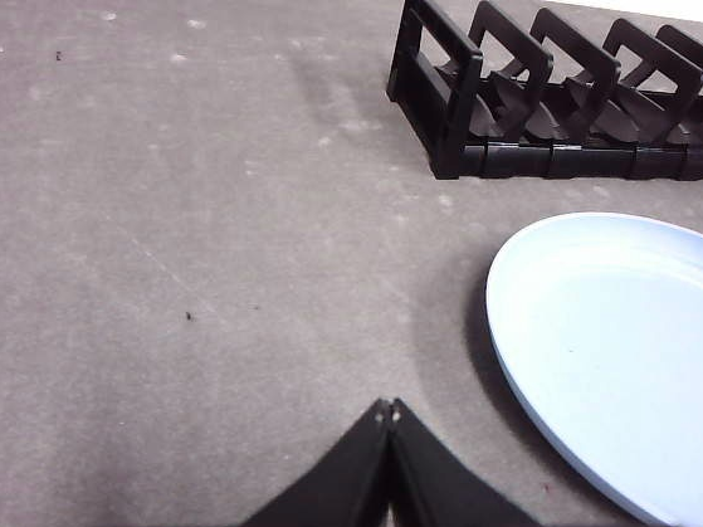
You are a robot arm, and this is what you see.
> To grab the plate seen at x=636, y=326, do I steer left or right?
right
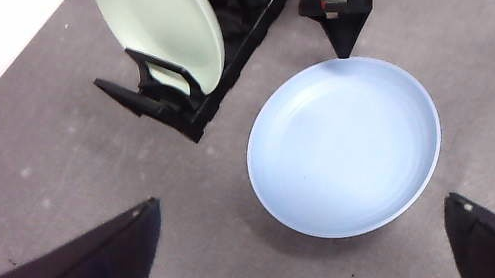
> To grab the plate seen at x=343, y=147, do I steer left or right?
right
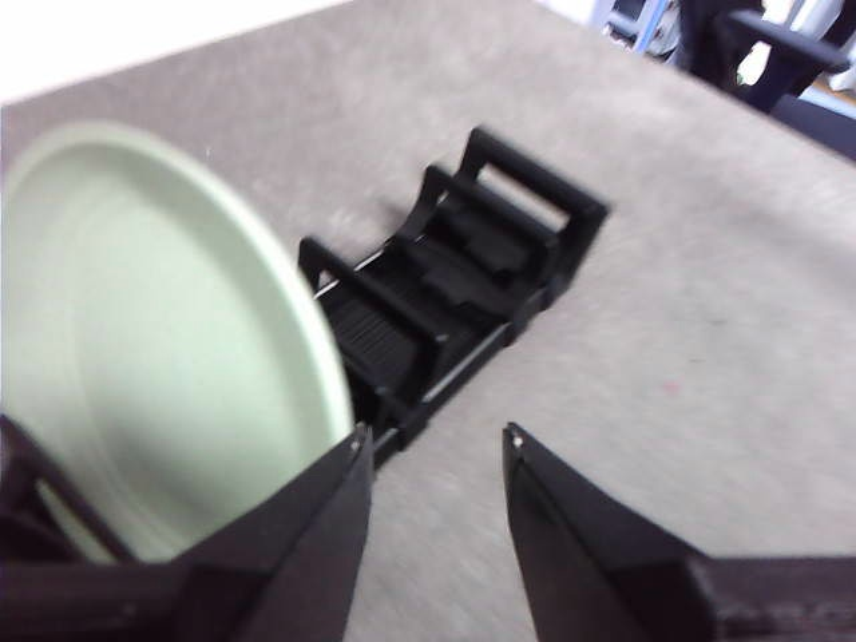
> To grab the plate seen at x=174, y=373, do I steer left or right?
left
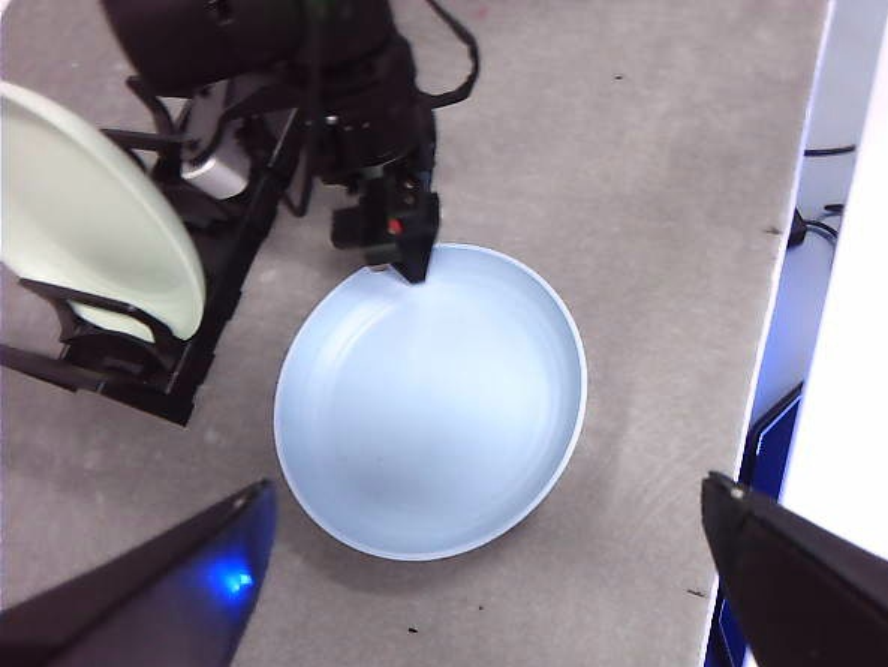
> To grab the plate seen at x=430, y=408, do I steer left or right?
left
